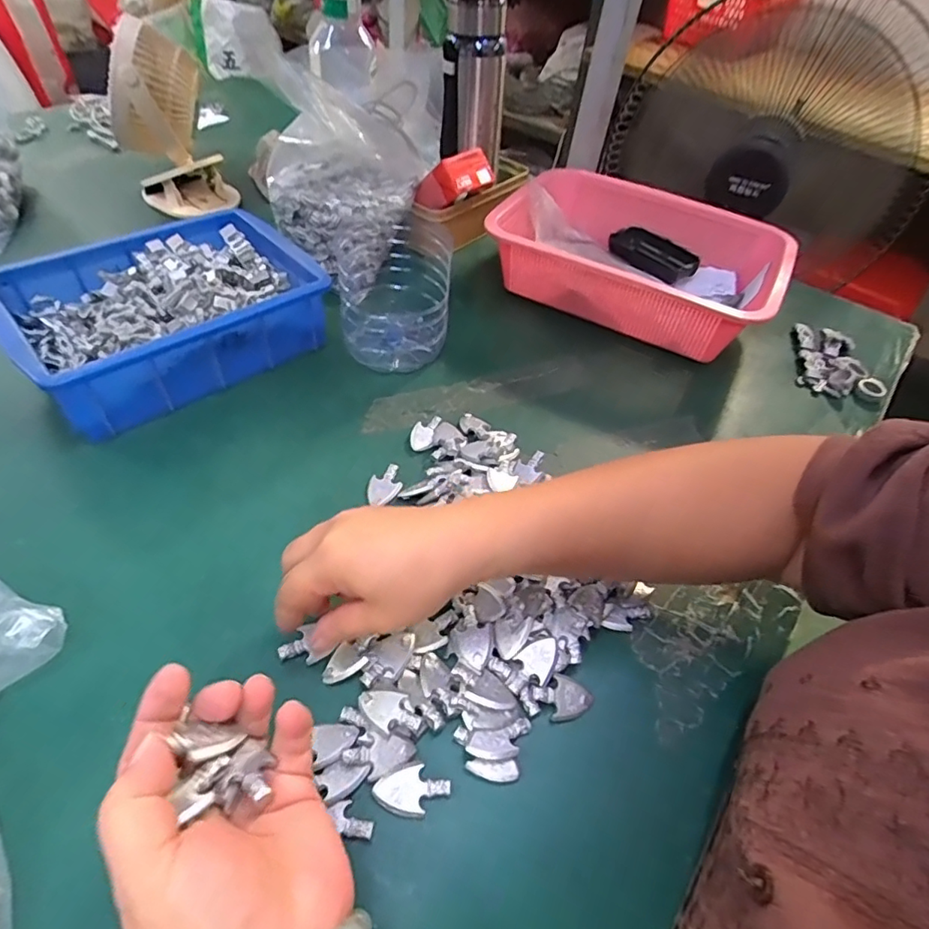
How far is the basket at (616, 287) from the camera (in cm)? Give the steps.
Opposite edges: (488, 214), (780, 309)
True span ≈ 35.0 cm
Apparent span = √((780 - 488)² + (309 - 214)²) = 307 px
Focal length ≈ 540 px
Distance = focal length × true span / apparent span = 540 × 35.0 / 307 = 61.6 cm
